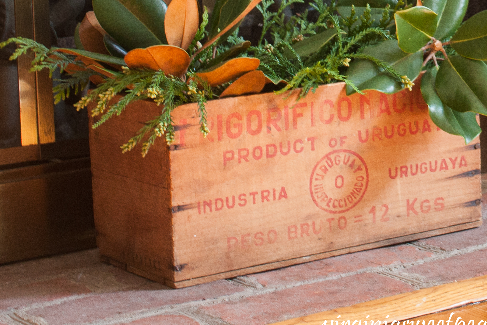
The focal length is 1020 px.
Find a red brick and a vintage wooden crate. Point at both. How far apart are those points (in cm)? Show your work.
Red brick: at (129, 302), depth ≈ 129.9 cm
Vintage wooden crate: at (279, 182), depth ≈ 136.7 cm
Difference across the image ≈ 24.0 cm
Depth difference = 136.7 − 129.9 = 6.8 cm
Total distance = √(difference across the image² + depth difference²) = √(24.0² + 6.8²) = 24.9 cm
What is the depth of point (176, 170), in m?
1.300
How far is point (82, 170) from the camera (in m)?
1.522
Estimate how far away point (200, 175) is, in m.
1.318
